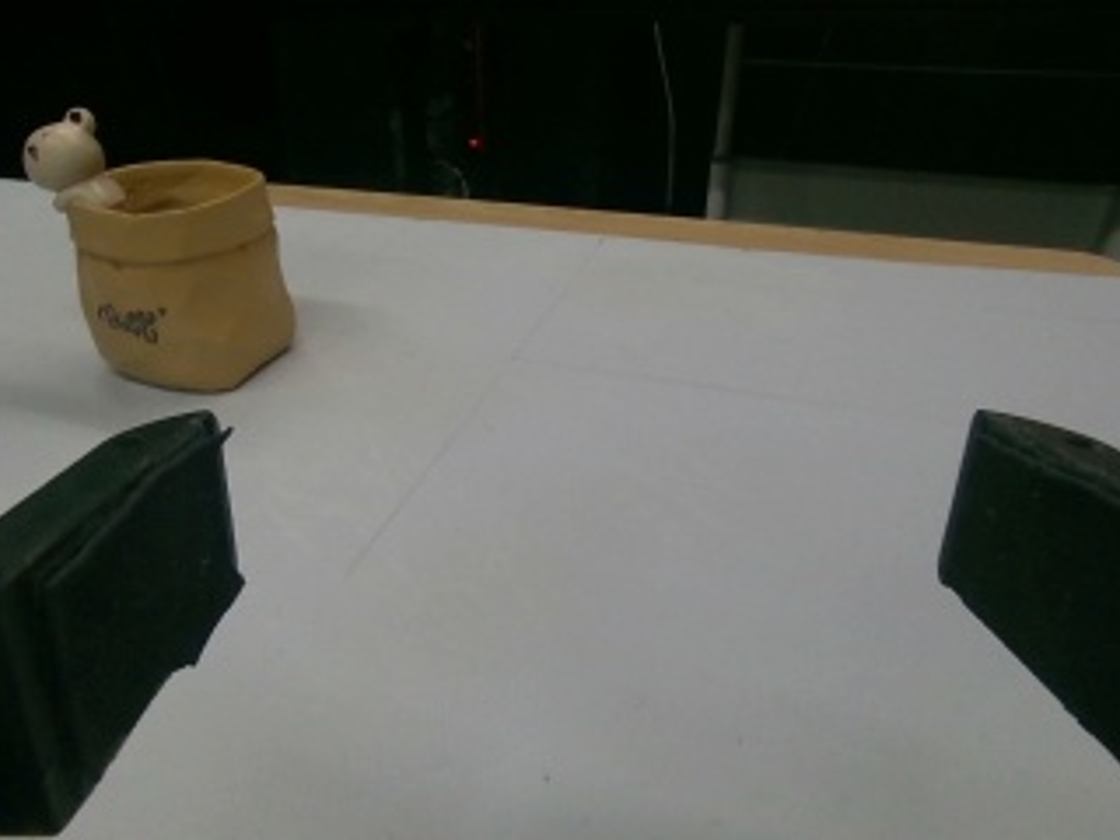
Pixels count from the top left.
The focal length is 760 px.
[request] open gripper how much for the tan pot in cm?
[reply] 7.6 cm
